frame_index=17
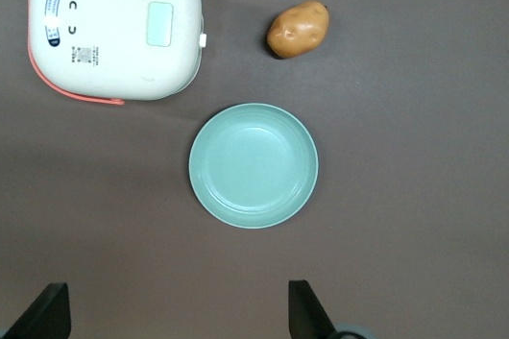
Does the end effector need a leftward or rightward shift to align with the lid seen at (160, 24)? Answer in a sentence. To center on the lid seen at (160, 24), the arm must translate left.
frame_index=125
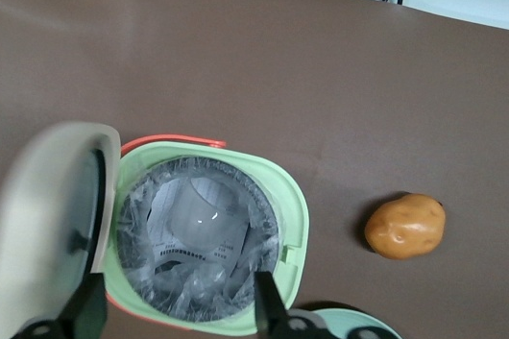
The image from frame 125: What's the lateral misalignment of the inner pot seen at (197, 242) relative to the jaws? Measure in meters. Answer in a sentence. The left-right offset of the inner pot seen at (197, 242) with respect to the end effector is 0.002 m to the right.
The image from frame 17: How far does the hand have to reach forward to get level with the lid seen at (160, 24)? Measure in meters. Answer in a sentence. For the fingertips to be even with the lid seen at (160, 24), the arm must advance 0.255 m.
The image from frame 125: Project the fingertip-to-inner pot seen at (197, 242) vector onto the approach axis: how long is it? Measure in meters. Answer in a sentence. Projected onto the approach axis, the distance from the fingertips to the inner pot seen at (197, 242) comes to 0.149 m.
